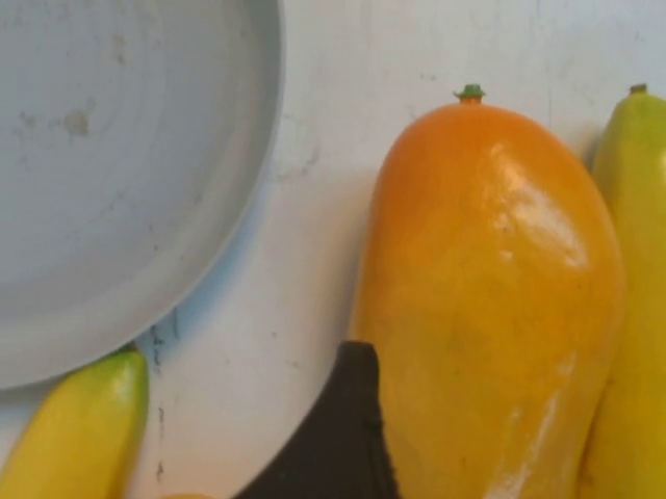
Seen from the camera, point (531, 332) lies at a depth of 13.0 cm.
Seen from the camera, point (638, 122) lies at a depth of 16.5 cm.
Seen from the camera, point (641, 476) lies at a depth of 14.8 cm.
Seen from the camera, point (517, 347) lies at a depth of 13.0 cm.
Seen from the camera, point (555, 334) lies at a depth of 13.0 cm.
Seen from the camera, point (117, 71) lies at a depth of 18.5 cm.
